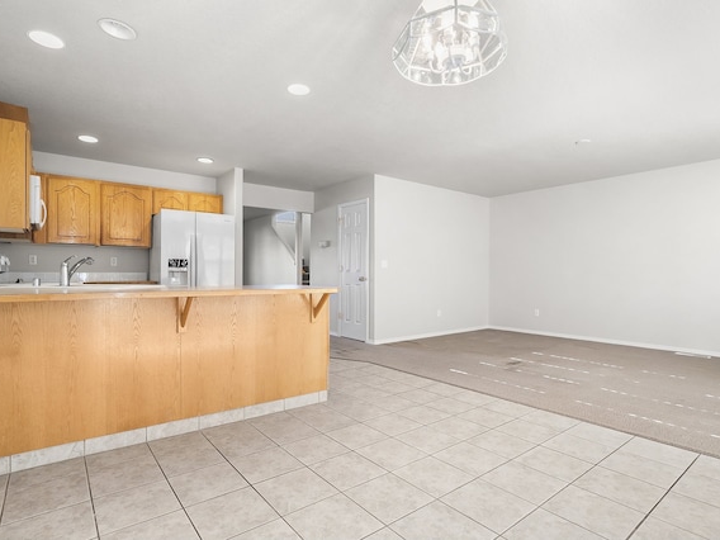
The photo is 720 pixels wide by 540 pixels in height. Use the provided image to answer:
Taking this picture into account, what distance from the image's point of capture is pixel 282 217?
31.1 feet

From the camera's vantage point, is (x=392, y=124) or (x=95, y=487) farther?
(x=392, y=124)

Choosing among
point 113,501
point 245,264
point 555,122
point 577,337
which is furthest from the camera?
point 245,264

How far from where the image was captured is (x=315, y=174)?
596cm

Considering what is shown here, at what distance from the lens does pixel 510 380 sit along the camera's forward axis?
401 cm

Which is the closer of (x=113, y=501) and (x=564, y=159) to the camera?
(x=113, y=501)

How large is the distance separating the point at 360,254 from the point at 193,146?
113 inches

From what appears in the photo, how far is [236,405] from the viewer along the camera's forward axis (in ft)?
9.20

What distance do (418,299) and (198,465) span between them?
4969mm

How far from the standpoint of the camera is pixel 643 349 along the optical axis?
584cm

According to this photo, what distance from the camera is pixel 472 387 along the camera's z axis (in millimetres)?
3746

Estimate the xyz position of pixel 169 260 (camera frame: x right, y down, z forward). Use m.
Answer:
(-2.42, -0.12, 4.89)

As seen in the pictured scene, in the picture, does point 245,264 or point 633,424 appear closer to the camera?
point 633,424

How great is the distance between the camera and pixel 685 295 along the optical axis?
5623mm

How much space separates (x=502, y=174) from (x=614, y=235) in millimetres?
2004

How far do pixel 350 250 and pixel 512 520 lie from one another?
5028 millimetres

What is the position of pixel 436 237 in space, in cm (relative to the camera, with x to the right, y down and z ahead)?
(135, -57, 700)

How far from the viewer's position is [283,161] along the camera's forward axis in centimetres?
527

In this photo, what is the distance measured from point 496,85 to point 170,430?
11.4 feet

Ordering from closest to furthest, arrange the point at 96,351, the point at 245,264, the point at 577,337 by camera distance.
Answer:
the point at 96,351 < the point at 577,337 < the point at 245,264

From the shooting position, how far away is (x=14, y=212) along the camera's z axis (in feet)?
9.63

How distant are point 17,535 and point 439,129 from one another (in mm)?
4253

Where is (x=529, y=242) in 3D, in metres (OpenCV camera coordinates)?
(3.10, -0.50, 7.34)
